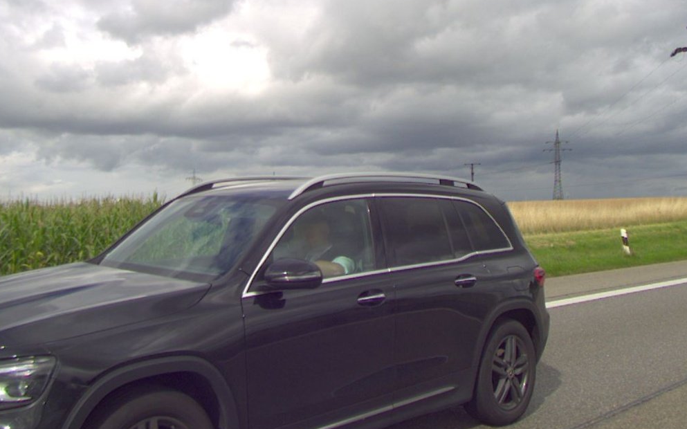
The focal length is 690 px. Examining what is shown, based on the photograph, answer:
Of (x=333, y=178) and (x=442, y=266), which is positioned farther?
(x=333, y=178)

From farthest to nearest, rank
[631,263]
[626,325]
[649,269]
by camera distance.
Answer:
[631,263] → [649,269] → [626,325]

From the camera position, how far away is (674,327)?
871 cm

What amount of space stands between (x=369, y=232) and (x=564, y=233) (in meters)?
22.7

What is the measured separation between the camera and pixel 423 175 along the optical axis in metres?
4.55

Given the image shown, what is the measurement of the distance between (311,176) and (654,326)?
5.50 m

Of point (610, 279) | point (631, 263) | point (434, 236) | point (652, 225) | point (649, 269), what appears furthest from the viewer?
point (652, 225)

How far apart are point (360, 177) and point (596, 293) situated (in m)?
7.70

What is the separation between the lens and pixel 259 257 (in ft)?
17.4

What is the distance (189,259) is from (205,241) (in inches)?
7.4

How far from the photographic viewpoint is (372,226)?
461 cm

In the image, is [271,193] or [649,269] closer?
[271,193]

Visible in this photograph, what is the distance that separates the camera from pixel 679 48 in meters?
55.7

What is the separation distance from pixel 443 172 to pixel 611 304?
6.90 m

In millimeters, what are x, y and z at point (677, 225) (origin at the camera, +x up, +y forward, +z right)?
(-448, 30758, 14016)

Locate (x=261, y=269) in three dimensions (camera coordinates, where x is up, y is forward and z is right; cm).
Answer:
(-41, 532, -65)

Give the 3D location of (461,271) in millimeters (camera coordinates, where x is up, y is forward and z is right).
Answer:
(-355, 4541, 743)

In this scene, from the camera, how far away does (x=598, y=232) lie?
26.5m

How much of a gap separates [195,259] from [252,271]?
0.65 meters

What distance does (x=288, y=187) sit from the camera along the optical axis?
16.7 feet

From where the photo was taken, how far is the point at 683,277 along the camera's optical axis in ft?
49.0

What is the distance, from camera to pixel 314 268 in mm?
5416

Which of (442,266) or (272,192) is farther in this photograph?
(272,192)
